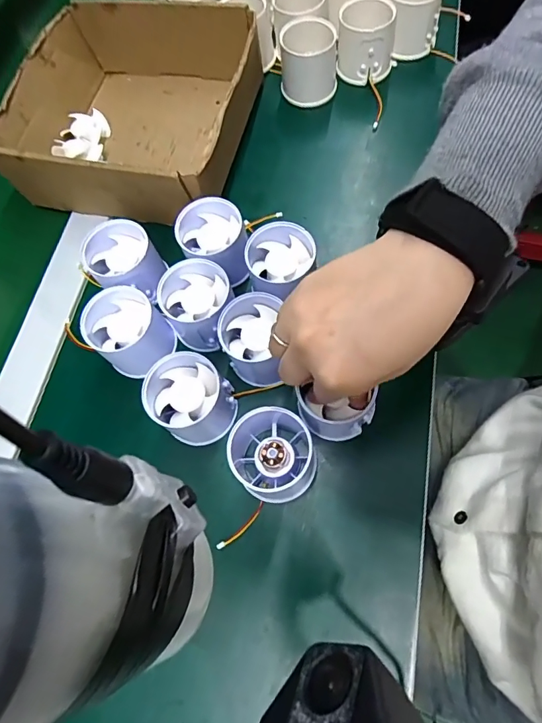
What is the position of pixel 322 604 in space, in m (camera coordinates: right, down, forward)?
(0.033, 0.154, 0.281)

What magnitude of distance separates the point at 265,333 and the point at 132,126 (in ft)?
0.985

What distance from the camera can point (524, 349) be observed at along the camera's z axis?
1.263 meters

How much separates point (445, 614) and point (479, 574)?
0.258 feet

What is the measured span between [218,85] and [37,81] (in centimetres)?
17.3

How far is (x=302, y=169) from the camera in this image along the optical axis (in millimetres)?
418

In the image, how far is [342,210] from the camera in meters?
0.387

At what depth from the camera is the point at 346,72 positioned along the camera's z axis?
17.04 inches

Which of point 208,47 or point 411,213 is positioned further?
point 208,47

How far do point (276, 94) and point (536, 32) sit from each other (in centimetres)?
29.5

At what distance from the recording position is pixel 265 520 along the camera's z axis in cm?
30.2

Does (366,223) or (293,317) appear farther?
(366,223)

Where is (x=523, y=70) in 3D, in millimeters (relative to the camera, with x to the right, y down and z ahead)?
(125, -145, 210)

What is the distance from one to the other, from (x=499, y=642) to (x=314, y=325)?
1.105ft

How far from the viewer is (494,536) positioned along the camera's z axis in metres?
0.363

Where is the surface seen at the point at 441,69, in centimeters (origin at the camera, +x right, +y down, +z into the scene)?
(17.1, -29.3, 42.8)

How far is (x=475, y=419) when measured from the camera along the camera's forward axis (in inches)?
18.80

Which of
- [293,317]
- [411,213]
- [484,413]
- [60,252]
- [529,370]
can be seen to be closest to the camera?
[411,213]

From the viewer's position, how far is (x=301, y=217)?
38.7cm

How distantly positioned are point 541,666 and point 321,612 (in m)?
0.139

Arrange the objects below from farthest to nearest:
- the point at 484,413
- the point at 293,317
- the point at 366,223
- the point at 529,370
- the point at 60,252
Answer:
the point at 529,370 > the point at 484,413 > the point at 60,252 > the point at 366,223 > the point at 293,317

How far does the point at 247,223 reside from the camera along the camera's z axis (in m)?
0.390
